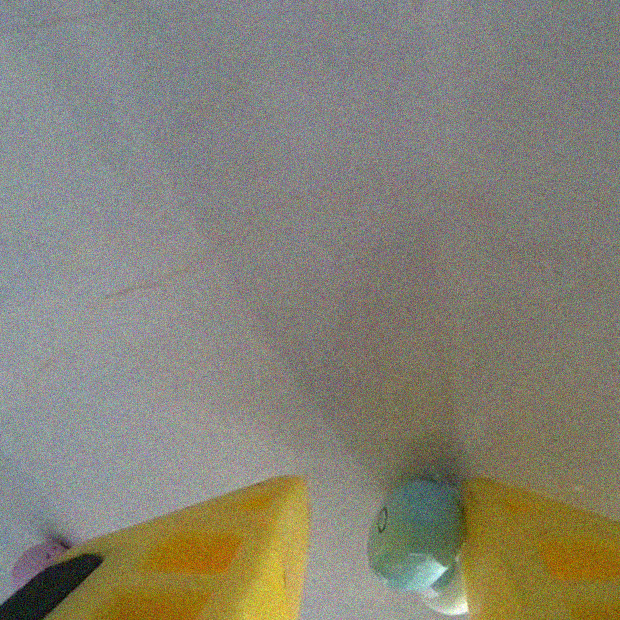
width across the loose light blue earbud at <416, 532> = 0.6 inches.
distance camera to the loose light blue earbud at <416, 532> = 3.2 inches.
